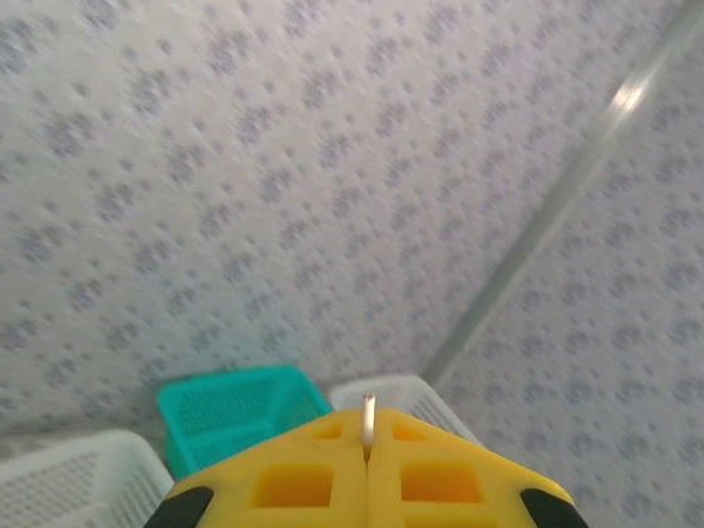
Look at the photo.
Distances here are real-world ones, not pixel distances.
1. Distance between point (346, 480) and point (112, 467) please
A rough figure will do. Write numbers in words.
sixty-four centimetres
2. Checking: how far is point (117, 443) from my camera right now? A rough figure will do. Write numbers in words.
fifty-nine centimetres
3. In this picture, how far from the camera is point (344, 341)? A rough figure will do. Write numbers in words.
eighty-nine centimetres
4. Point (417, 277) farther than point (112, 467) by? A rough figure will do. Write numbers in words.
twenty-eight centimetres
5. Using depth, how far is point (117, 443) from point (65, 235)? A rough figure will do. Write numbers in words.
twenty-five centimetres
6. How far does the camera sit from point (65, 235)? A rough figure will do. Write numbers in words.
fifty-three centimetres
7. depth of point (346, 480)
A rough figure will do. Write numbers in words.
seven centimetres
